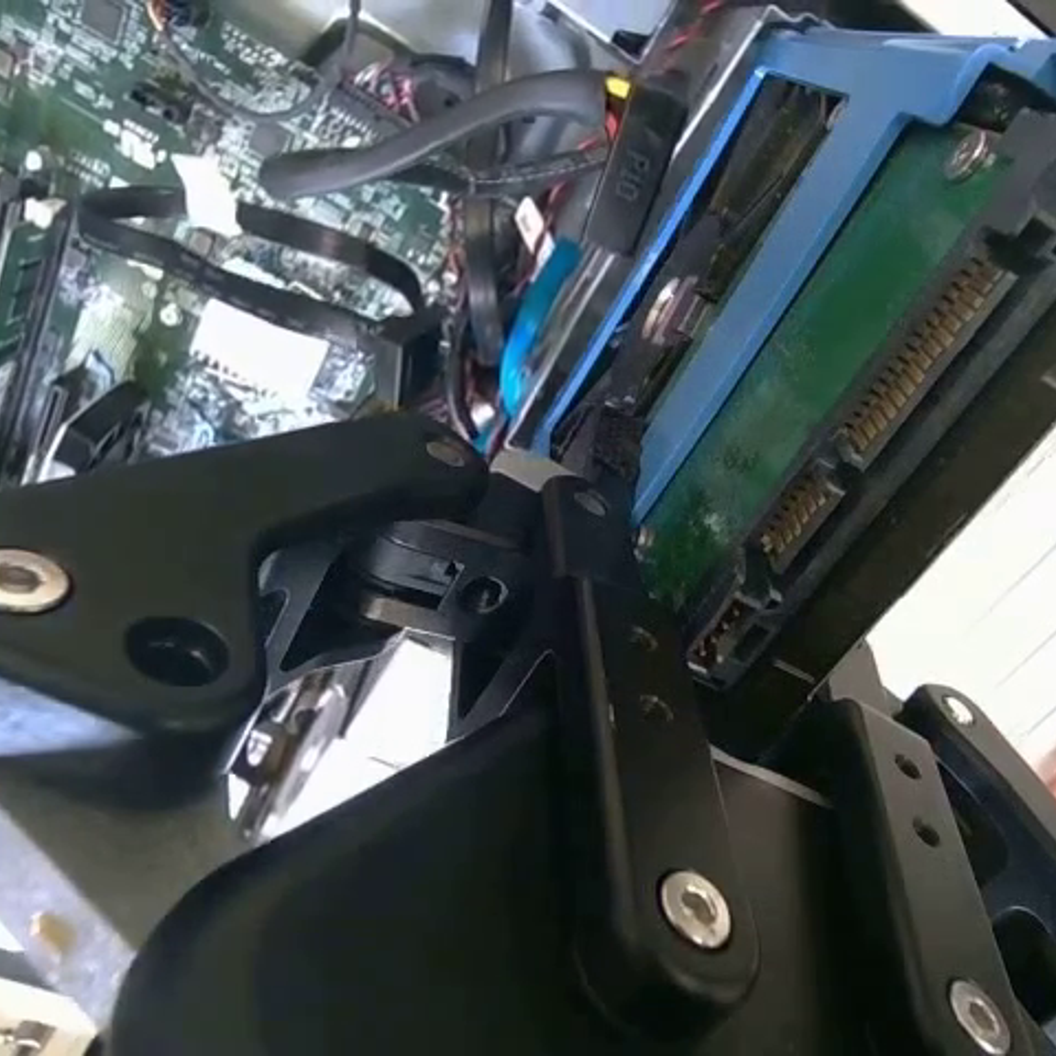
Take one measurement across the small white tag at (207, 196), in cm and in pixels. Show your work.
Actual size ~ 1.9 cm
Opposite edges: (197, 156), (218, 234)
Size in pixels = sqrt((218 - 197)**2 + (234 - 156)**2) = 81 px
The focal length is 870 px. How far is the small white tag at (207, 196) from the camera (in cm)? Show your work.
Depth = focal length * actual size / size in pixels = 870 * 1.9 / 81 = 20.4 cm
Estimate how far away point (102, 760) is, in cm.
6.1
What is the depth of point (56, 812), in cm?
6.1
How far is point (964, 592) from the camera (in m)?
0.43
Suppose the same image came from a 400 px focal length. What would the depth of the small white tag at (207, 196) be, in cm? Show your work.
Depth = focal length * actual size / size in pixels = 400 * 1.9 / 81 = 9.4 cm
